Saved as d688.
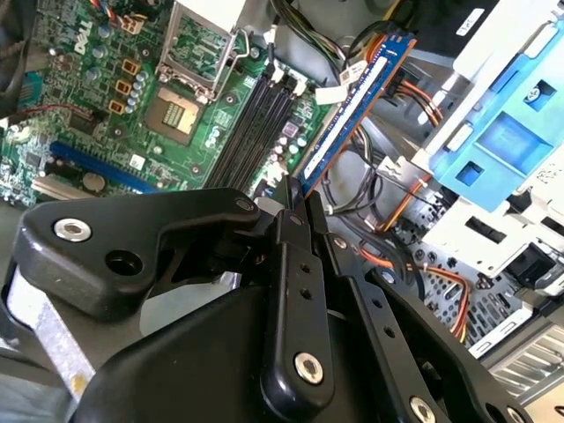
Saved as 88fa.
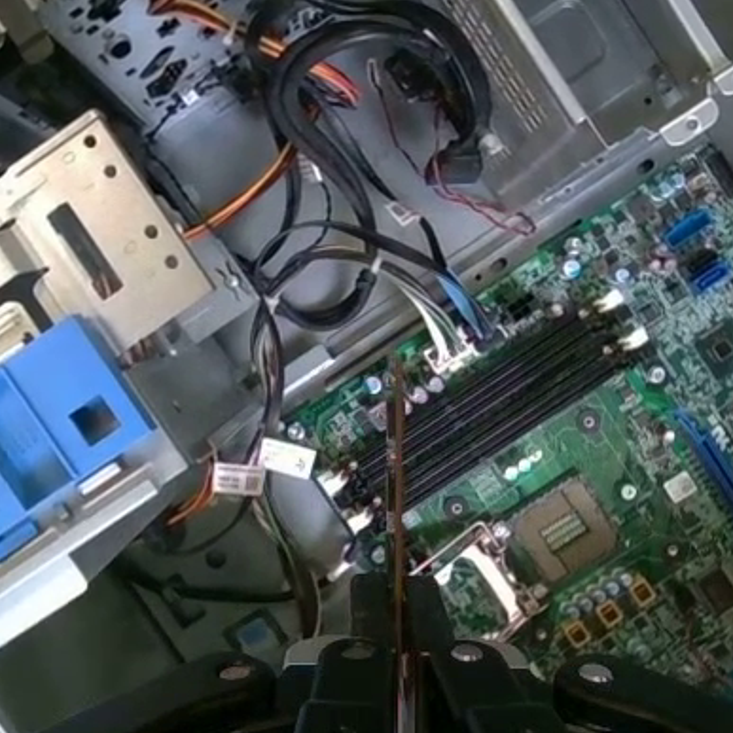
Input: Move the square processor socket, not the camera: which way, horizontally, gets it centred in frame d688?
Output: Right.
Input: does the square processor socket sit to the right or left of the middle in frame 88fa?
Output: Right.
